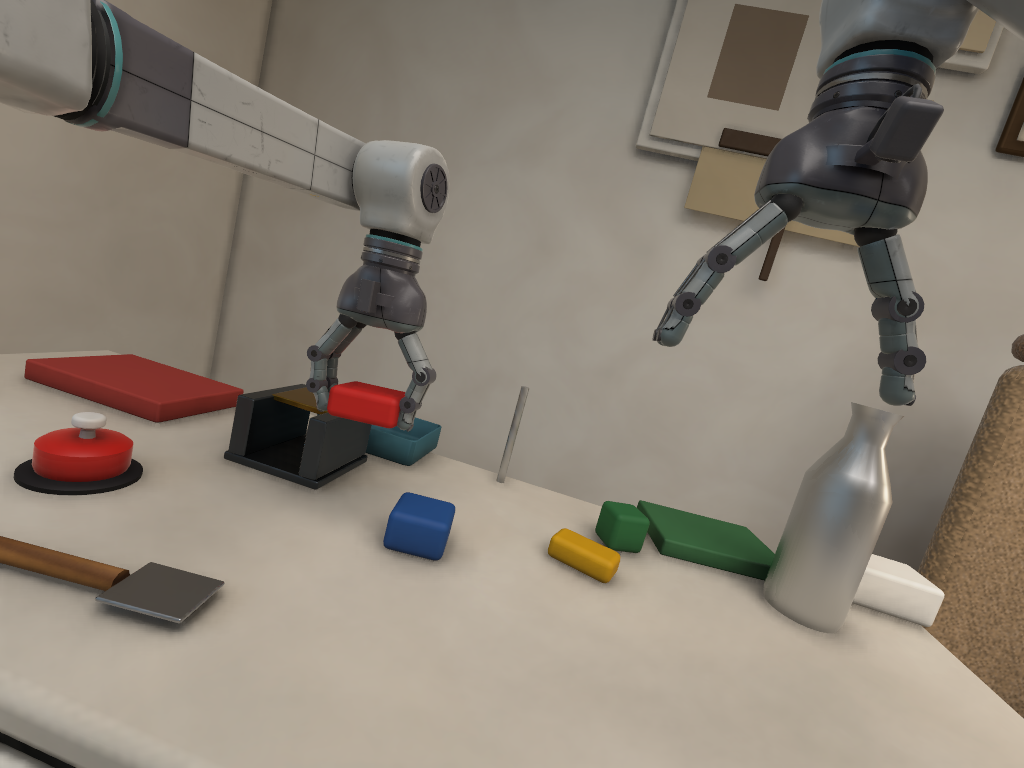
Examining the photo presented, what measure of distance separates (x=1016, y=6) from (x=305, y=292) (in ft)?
5.786

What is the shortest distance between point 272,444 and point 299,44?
61.89 inches

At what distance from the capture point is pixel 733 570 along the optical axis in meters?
0.703

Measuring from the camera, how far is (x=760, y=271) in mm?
1433

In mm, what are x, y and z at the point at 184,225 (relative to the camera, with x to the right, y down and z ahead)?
(-1039, -503, 1522)

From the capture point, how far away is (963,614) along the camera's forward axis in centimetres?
102.3

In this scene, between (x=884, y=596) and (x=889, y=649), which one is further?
(x=884, y=596)

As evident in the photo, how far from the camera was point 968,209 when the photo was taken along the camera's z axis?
1324 mm

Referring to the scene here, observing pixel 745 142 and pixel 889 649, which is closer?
pixel 889 649

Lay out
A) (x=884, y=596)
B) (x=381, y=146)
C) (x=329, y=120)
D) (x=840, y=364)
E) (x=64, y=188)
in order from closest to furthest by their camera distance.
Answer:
(x=381, y=146) → (x=884, y=596) → (x=64, y=188) → (x=840, y=364) → (x=329, y=120)

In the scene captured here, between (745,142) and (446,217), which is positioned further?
(446,217)

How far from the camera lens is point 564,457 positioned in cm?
159.7

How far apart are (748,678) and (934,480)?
137.7 cm

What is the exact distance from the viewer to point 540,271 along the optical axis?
1546mm

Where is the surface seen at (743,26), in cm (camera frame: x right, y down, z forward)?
(63.9, -98.6, 132.4)

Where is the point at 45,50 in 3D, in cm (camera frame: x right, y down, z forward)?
(-23.3, -16.7, 24.0)

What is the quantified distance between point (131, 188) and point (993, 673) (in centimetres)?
240.4

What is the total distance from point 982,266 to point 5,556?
200.1 cm

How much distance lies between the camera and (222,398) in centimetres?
80.7

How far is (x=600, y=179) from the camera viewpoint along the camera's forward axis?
4.869 feet

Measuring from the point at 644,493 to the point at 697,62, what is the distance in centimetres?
128.4

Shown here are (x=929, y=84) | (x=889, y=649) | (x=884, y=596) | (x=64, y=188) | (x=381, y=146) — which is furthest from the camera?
(x=64, y=188)

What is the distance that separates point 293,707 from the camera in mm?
318
